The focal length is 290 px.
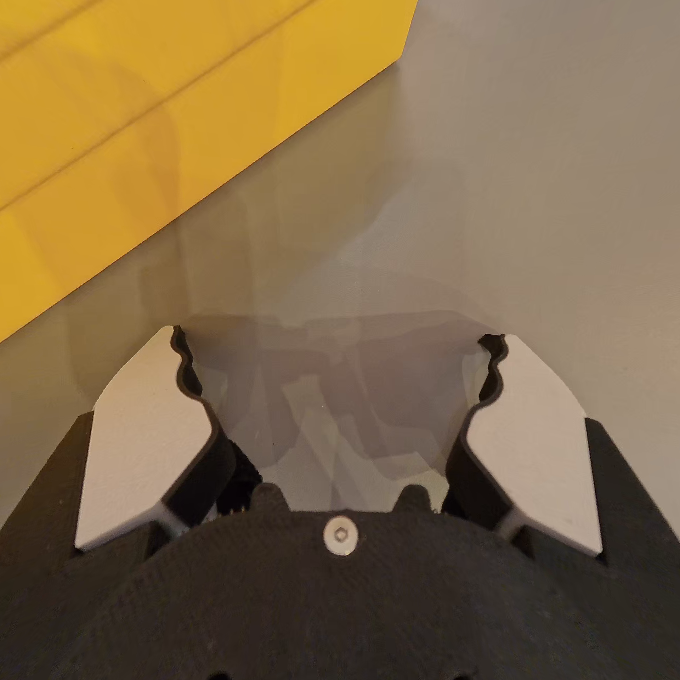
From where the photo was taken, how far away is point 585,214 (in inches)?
5.58

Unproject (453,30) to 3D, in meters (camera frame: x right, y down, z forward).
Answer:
(0.061, -0.166, 0.153)

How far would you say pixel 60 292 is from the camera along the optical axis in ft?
0.41

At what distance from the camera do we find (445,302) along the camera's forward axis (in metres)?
0.14

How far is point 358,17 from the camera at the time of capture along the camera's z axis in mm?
109

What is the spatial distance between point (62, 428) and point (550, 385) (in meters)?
0.19

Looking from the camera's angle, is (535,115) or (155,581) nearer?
(155,581)

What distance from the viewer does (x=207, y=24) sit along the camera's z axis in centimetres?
7.9

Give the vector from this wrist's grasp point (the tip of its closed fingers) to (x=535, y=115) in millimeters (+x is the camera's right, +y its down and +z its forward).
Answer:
(101, -107, 4)

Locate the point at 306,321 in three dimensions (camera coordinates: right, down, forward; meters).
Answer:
(-0.016, -0.009, 0.134)

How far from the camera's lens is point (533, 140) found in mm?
146

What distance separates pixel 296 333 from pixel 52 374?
0.11 meters

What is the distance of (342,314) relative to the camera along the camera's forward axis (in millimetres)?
134

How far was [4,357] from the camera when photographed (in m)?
0.13

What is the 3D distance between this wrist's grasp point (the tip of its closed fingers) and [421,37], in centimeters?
15.8

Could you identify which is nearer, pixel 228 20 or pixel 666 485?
pixel 228 20

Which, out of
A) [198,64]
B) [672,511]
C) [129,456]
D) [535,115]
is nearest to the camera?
[129,456]

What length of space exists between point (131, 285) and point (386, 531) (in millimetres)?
147

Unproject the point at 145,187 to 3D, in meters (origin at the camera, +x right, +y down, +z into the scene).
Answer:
(-0.074, -0.058, 0.108)

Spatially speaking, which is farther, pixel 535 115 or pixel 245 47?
pixel 535 115

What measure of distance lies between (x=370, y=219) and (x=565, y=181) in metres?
0.10

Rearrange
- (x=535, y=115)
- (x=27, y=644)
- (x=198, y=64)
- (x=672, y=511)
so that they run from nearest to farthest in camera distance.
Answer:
(x=27, y=644) < (x=198, y=64) < (x=672, y=511) < (x=535, y=115)

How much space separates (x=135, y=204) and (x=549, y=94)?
0.21 m

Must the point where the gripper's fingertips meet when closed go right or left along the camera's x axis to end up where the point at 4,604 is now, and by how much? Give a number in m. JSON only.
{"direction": "left", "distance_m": 0.052}

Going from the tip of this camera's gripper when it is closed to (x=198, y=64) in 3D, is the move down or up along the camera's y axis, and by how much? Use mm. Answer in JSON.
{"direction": "up", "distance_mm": 73}

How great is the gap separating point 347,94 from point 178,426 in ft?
0.54

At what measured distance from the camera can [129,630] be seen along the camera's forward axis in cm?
3.9
